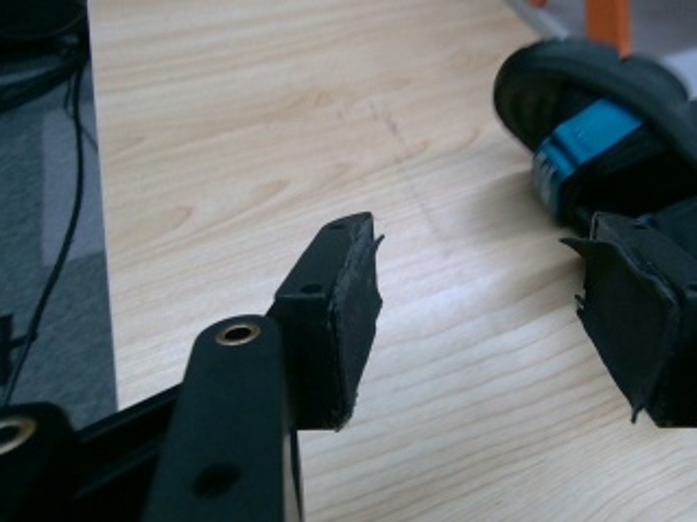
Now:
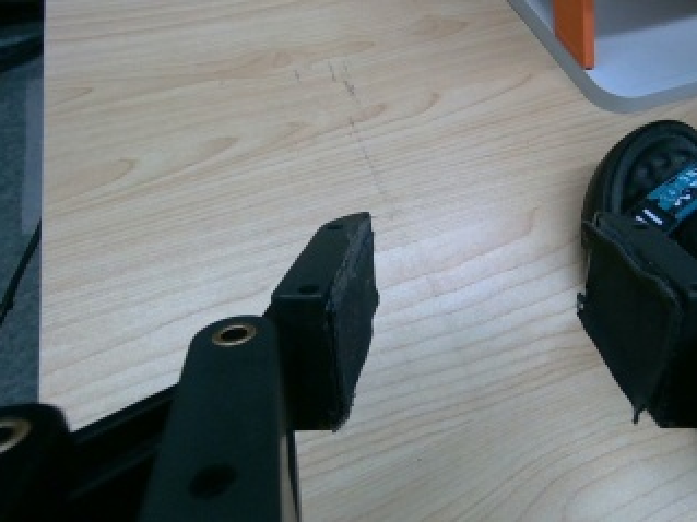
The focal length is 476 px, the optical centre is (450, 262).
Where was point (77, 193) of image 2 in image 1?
[139, 243]
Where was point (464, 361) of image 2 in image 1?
[532, 400]
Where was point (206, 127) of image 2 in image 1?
[257, 171]
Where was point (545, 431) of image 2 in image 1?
[618, 468]
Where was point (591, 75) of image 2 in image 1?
hidden
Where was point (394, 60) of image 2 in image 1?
[432, 95]
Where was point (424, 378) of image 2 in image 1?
[495, 419]
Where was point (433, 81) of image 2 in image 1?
[473, 116]
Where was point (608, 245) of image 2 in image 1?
on the gripper
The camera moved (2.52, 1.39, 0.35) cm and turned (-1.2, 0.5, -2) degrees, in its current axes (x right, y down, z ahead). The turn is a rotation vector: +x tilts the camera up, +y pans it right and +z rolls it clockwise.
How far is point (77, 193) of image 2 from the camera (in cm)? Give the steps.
Same point in image 1: (139, 243)
Lens distortion: small
Corrected for the turn = (139, 243) rotated by (1.2, -0.5, 2) degrees = (134, 222)
Shift in x = 134 - 77 = 57 px
Pixels from centre = 134 - 450 = -316 px
Depth = (focal length * move right - pixels from centre * move ahead) / shift = (476 * 2.52 - (-316) * 0.35) / 57 = (1199.52 - (-110.6)) / 57 = 1310.12 / 57 = 23.0 cm
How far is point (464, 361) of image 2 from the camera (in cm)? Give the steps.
Same point in image 1: (532, 400)
Lens distortion: small
Corrected for the turn = (532, 400) rotated by (1.2, -0.5, 2) degrees = (523, 392)
Shift in x = 523 - 464 = 59 px
Pixels from centre = 523 - 450 = 73 px
Depth = (focal length * move right - pixels from centre * move ahead) / shift = (476 * 2.52 - 73 * 0.35) / 59 = (1199.52 - 25.55) / 59 = 1173.97 / 59 = 19.9 cm
